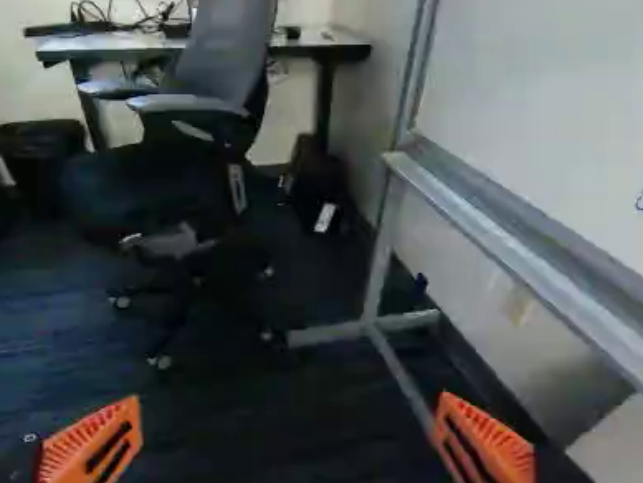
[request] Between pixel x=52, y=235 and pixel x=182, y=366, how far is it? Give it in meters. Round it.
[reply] 1.10 m
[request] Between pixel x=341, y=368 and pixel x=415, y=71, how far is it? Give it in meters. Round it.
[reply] 0.84 m
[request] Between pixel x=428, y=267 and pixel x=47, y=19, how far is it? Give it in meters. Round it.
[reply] 1.90 m
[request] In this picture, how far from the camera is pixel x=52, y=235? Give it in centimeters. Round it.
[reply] 178 cm
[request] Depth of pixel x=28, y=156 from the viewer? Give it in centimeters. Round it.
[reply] 175 cm
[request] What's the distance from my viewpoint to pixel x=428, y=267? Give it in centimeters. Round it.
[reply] 146 cm
